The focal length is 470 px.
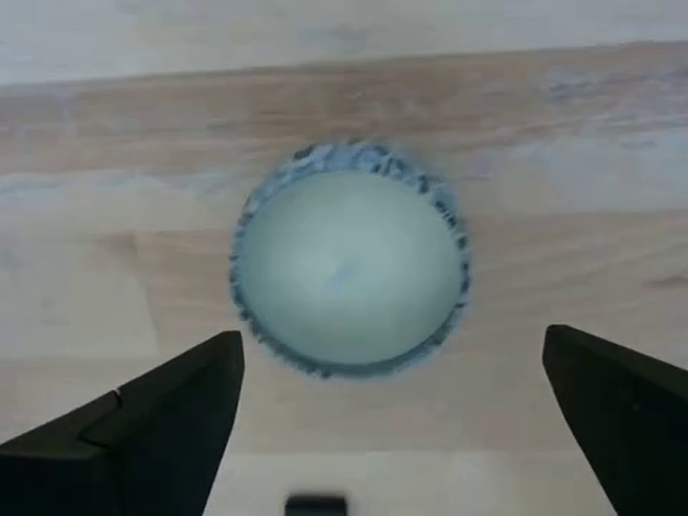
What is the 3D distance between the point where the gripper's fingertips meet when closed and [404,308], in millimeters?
14

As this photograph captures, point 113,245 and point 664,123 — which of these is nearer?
point 664,123

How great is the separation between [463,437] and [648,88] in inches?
5.22

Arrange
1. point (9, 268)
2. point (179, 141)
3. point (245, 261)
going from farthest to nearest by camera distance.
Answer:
1. point (9, 268)
2. point (179, 141)
3. point (245, 261)

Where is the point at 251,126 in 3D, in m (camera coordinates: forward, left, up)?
(0.139, 0.028, 0.039)

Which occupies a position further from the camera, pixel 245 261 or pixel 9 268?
pixel 9 268

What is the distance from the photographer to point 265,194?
117 millimetres

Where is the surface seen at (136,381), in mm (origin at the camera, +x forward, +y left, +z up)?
(78, 35, -21)

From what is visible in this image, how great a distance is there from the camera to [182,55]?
0.13m

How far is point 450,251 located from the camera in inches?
4.45

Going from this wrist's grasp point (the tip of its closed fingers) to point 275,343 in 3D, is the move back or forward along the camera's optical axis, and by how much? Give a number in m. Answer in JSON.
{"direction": "forward", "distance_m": 0.020}

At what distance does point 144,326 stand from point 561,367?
0.457 feet

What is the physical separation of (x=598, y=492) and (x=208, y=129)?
20.0 centimetres

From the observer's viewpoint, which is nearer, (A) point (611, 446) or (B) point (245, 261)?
(A) point (611, 446)

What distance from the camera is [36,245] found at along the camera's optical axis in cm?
16.1

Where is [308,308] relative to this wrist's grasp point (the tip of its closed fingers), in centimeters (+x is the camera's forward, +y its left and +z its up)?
(1.5, 2.0, 0.7)

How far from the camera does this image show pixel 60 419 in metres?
0.07

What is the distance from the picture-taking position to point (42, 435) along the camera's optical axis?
0.201 ft

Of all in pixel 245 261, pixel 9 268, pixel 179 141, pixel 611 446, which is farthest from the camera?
pixel 9 268

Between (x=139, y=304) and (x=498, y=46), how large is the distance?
14.3 centimetres

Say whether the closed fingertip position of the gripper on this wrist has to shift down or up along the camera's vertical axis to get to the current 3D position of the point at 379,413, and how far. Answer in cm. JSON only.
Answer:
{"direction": "down", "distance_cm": 3.9}

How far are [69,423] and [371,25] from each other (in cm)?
11.5

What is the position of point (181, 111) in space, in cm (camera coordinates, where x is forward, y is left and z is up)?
(13.9, 4.9, 4.4)

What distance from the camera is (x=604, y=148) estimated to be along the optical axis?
13.3 centimetres

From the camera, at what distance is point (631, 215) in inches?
5.48

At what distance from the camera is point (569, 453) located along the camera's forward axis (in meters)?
0.18

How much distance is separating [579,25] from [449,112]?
3.9 cm
